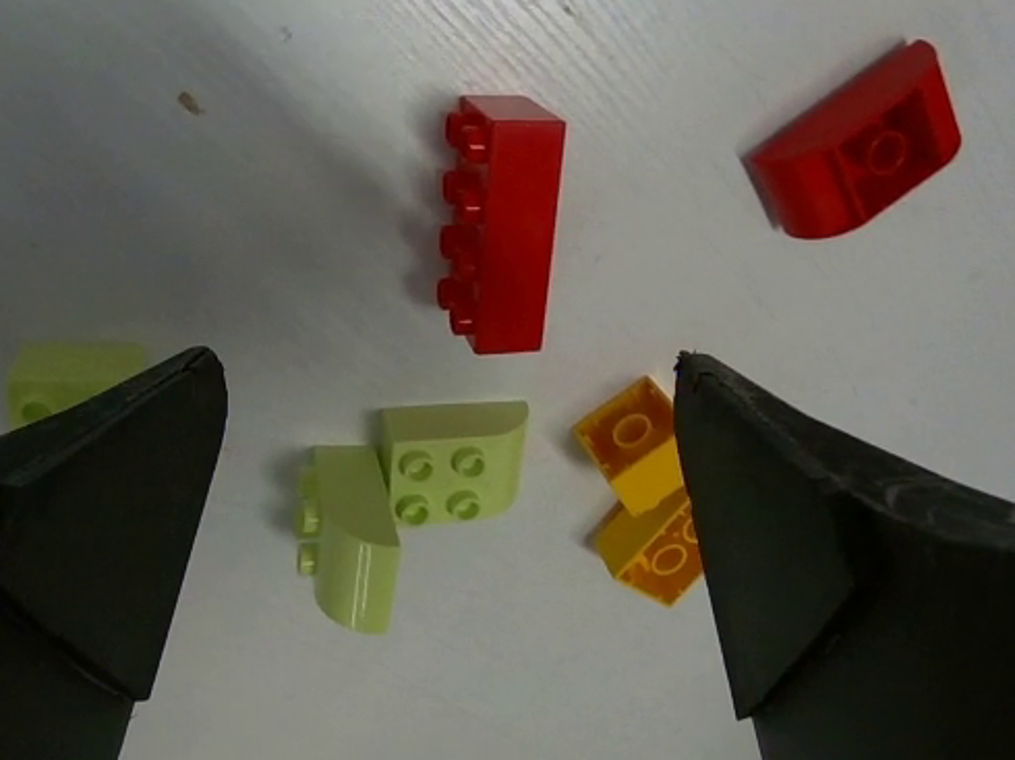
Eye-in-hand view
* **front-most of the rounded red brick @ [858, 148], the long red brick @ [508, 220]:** the long red brick
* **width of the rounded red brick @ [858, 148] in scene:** 4 cm
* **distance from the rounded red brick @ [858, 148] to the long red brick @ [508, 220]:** 11 cm
